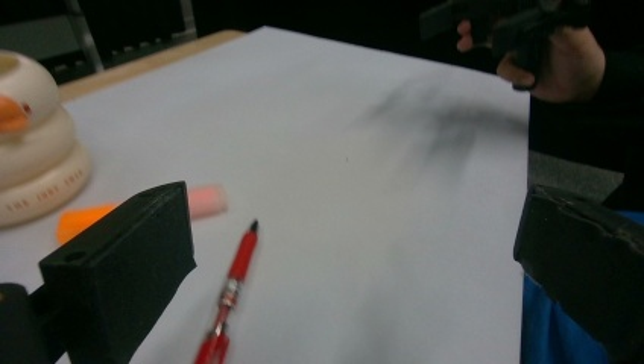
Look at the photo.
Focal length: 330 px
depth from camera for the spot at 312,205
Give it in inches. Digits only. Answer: 10.9
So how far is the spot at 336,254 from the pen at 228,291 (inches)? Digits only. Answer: 3.1
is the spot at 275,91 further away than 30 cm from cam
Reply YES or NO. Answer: YES
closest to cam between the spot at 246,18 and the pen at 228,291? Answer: pen at 228,291
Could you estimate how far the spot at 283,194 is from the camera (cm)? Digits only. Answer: 28.6
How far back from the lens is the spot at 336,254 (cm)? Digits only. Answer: 24.0
